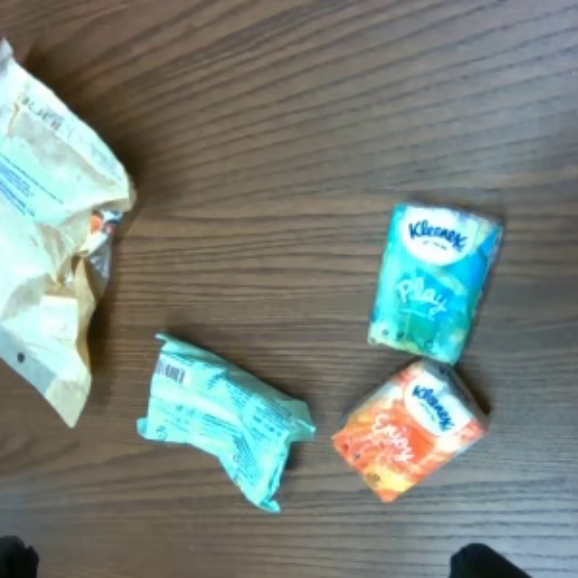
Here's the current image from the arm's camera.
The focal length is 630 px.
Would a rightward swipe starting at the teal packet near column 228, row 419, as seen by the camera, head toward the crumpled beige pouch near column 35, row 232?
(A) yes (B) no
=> (B)
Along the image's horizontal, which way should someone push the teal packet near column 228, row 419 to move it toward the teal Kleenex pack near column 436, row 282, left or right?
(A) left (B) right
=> (B)
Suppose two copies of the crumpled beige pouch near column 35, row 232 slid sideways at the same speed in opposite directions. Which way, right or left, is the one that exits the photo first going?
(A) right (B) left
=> (B)
